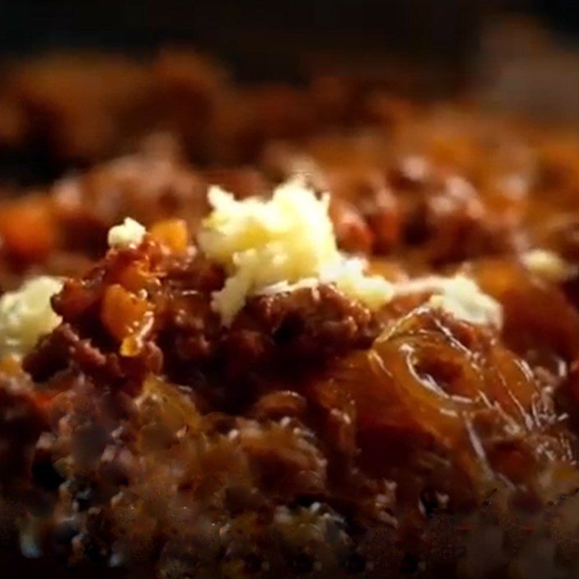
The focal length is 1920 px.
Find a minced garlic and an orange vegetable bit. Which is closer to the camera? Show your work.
Minced garlic: at (279, 248), depth ≈ 19.6 cm
Orange vegetable bit: at (27, 228), depth ≈ 24.9 cm
Depths: 19.6 < 24.9
Closer: minced garlic
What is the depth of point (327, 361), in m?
0.194
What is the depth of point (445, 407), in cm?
19.0
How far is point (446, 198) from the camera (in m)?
0.247
